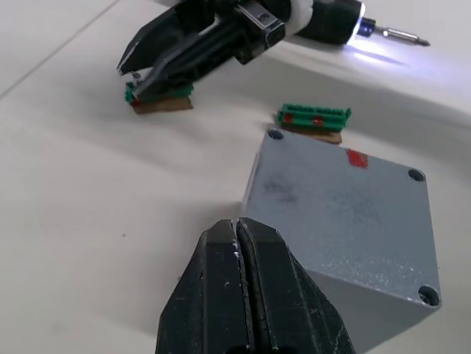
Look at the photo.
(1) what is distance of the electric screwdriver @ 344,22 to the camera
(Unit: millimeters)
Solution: 303 mm
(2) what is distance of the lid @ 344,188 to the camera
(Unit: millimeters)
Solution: 148 mm
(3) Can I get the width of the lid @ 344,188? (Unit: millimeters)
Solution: 70 mm
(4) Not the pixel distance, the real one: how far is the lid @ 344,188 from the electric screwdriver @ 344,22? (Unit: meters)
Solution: 0.217 m
